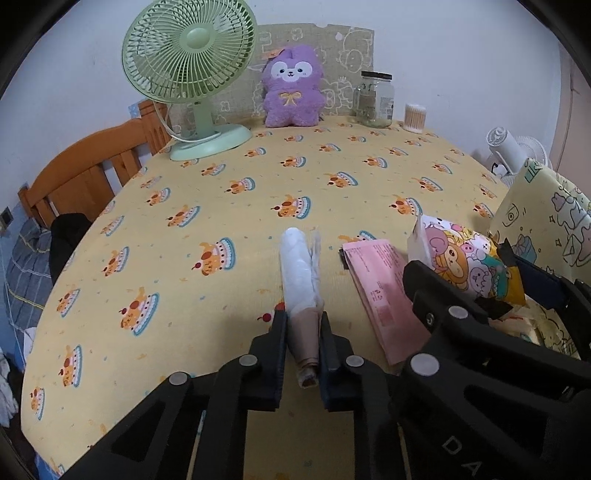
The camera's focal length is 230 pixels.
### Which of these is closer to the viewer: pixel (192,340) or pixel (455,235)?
Pixel (455,235).

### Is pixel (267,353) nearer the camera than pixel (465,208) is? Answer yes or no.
Yes.

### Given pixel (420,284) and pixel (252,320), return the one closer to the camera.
Pixel (420,284).

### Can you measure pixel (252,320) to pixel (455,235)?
12.8 centimeters.

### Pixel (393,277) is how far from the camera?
14.0 centimeters.

